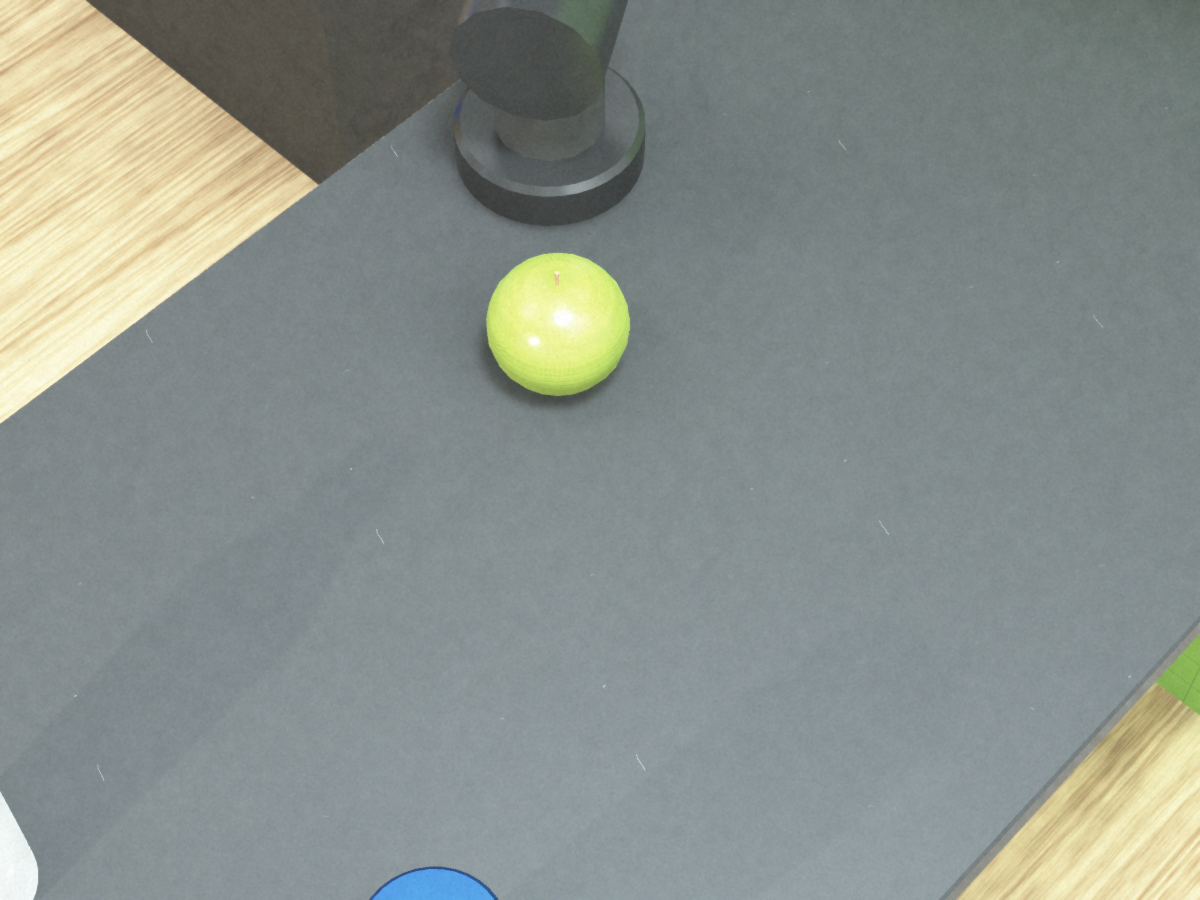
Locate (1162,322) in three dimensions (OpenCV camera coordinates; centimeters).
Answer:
(32.6, -7.4, 127.7)

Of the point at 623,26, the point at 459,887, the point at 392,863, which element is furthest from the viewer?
the point at 623,26

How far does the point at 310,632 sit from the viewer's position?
45.80 inches

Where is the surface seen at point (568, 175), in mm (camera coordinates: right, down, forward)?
(-18, -161, 1291)

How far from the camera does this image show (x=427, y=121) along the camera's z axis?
53.53 inches

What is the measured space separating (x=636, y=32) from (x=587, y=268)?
0.836 feet

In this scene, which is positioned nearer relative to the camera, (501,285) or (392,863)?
(392,863)

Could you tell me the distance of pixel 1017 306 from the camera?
1.283 m

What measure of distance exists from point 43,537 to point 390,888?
35.5 centimetres

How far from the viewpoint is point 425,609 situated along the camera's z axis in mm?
1171

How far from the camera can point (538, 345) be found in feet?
3.913

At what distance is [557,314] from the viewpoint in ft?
3.906

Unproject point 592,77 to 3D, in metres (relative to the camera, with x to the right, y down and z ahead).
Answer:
(-0.004, -0.204, 1.207)

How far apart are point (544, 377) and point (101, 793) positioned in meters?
0.321

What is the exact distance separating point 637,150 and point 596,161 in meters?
0.027

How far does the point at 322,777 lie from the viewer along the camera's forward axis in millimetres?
1118

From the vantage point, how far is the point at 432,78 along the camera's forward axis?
7.754ft

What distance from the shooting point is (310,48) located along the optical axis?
7.262 ft

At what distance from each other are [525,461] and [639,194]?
203mm

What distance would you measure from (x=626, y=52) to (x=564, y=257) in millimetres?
231

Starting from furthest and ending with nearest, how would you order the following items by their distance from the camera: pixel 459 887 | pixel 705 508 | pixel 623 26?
pixel 623 26 → pixel 705 508 → pixel 459 887

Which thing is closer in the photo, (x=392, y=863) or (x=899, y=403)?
(x=392, y=863)
